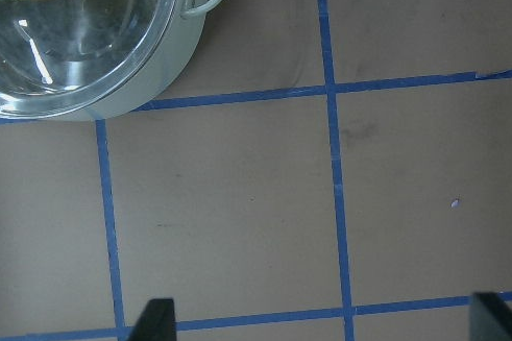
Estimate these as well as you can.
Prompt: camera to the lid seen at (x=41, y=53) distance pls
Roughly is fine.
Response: ~45 centimetres.

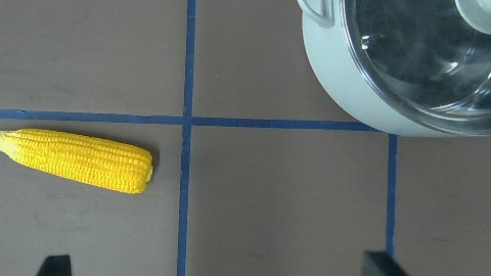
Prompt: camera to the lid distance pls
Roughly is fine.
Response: ~50 centimetres.

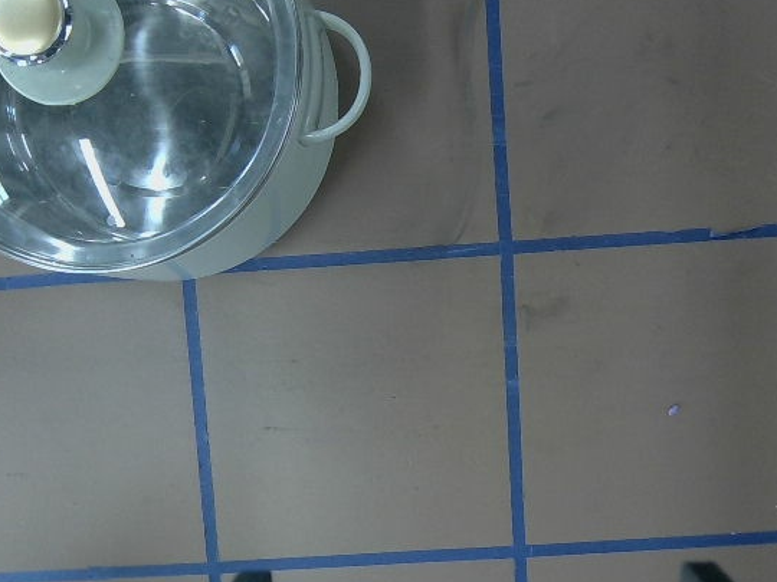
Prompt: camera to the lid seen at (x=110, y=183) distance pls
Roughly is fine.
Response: ~42 centimetres.

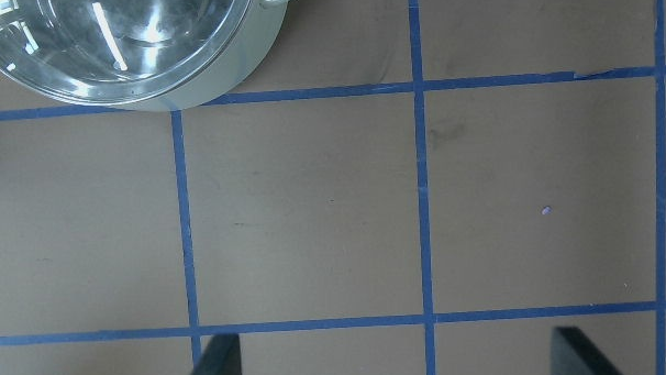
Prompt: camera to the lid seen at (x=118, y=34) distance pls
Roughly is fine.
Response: ~43 centimetres.

